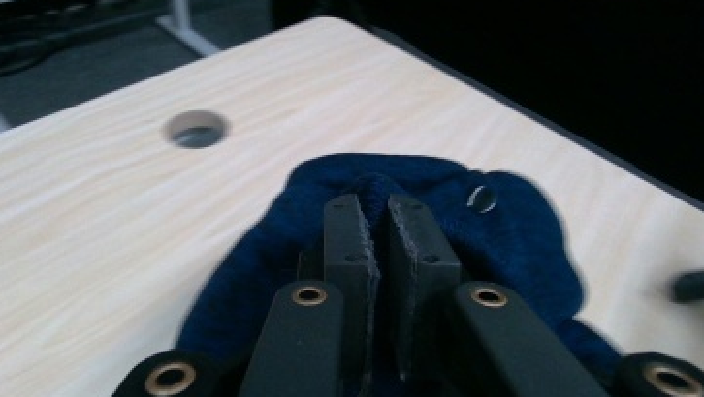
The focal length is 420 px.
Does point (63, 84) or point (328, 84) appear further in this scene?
point (63, 84)

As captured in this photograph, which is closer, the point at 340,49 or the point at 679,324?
the point at 679,324

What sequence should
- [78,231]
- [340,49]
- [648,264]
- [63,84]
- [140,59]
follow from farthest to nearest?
[140,59]
[63,84]
[340,49]
[648,264]
[78,231]

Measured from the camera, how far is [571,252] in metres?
0.308

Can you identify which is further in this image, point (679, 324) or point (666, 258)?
point (666, 258)

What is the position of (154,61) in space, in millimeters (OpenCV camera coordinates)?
(-742, -517, 1550)

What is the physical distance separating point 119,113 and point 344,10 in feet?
4.288

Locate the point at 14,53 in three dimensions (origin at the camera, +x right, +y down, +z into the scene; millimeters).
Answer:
(-1208, -521, 1455)

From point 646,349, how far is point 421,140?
0.215 m

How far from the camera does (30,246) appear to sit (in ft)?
0.801

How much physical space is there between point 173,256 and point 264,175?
0.298 ft

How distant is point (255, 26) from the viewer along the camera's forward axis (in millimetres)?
1861

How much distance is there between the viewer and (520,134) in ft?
1.301

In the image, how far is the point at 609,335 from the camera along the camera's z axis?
10.50 inches

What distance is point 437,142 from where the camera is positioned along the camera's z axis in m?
0.370

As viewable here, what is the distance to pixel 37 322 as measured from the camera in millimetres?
215

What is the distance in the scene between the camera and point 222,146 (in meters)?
0.329

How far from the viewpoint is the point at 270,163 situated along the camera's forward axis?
0.323m

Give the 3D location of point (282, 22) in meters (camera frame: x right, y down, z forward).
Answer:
(-0.234, -0.589, 1.401)

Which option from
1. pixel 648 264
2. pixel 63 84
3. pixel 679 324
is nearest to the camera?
pixel 679 324

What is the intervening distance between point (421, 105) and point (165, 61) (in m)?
1.454

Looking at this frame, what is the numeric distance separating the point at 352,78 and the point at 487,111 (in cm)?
13.6

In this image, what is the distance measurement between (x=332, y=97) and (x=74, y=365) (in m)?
0.286
